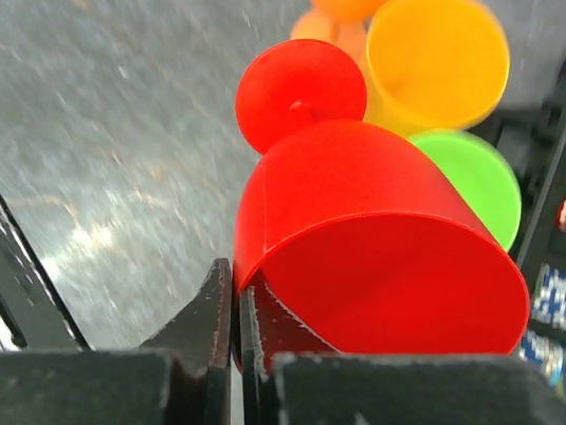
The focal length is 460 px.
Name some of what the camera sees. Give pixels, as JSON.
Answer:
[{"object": "red plastic wine glass", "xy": [368, 235]}]

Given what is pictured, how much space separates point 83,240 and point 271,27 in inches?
10.68

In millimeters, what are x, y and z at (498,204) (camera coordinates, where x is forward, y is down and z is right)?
(275, -5, 124)

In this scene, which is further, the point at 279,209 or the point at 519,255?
the point at 519,255

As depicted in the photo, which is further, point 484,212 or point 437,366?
point 484,212

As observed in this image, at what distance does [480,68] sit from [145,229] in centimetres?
29.4

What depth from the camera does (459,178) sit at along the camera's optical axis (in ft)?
0.915

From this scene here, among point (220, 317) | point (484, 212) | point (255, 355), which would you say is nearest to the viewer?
point (255, 355)

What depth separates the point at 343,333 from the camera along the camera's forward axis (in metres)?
0.166

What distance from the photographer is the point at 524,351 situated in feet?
1.154

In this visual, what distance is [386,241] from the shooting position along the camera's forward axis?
15.8 centimetres

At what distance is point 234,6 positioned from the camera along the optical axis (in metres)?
0.447

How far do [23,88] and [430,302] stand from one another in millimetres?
431

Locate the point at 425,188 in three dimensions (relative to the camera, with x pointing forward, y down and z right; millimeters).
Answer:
(124, -6, 37)

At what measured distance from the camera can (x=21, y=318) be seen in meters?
0.392

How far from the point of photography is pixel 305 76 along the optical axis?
0.814ft

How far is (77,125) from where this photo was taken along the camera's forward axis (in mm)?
422
